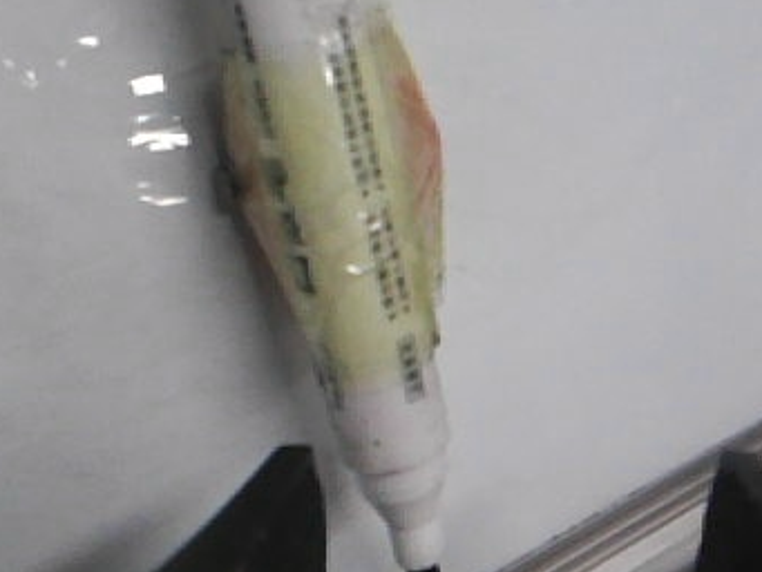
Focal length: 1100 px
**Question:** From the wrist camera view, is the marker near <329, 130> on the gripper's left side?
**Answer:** yep

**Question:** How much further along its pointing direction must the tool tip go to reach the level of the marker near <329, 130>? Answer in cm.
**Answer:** Still 3.4 centimeters.

